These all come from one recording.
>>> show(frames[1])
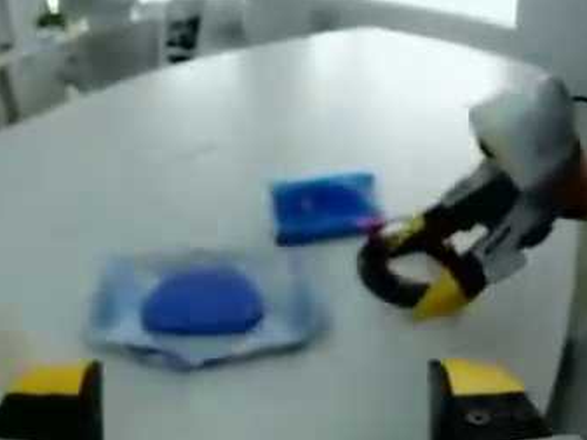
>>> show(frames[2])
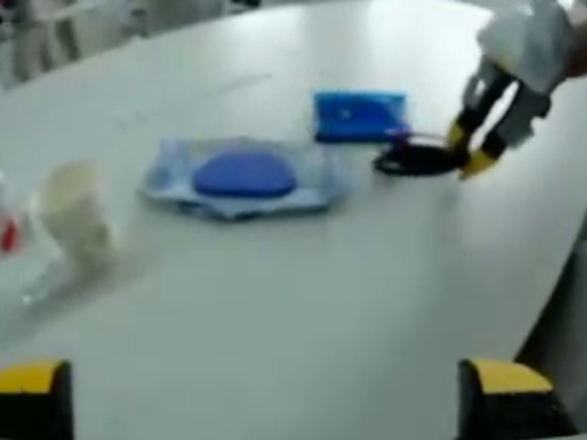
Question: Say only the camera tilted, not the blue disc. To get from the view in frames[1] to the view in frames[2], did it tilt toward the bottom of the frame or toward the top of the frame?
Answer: Toward the bottom of the frame.

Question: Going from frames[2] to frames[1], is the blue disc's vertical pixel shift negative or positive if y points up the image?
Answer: Negative.

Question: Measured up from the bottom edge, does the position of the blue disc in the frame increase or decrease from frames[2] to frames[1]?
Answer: Decrease.

